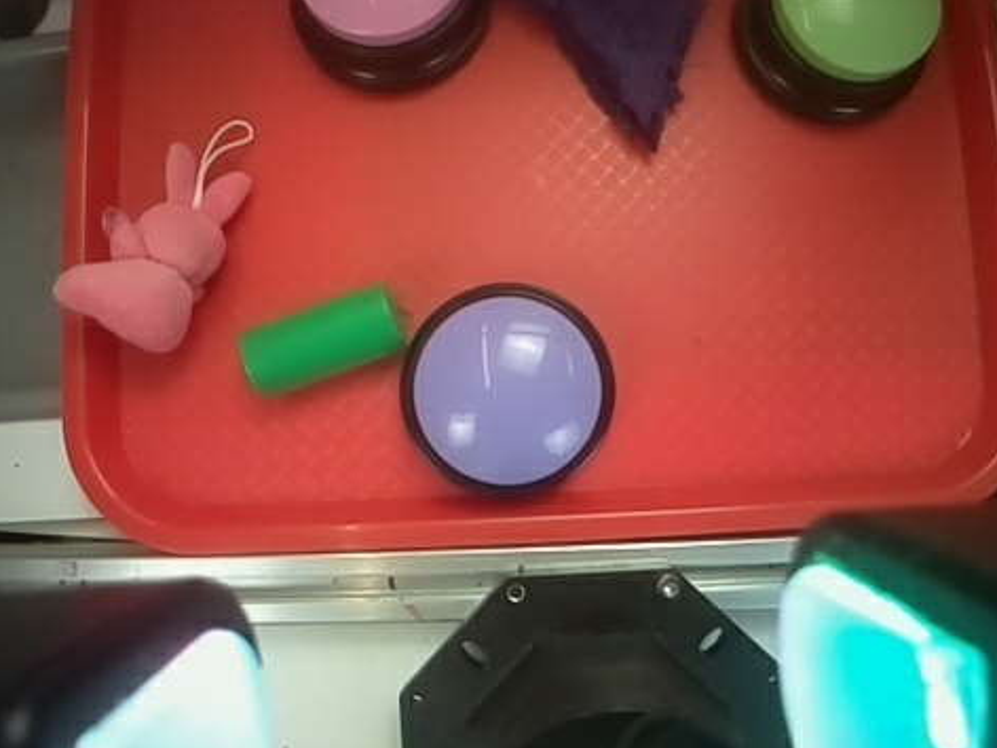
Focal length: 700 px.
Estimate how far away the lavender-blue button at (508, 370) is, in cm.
27.5
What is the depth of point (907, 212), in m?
0.33
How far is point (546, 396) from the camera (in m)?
0.27
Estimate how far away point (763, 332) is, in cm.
32.0
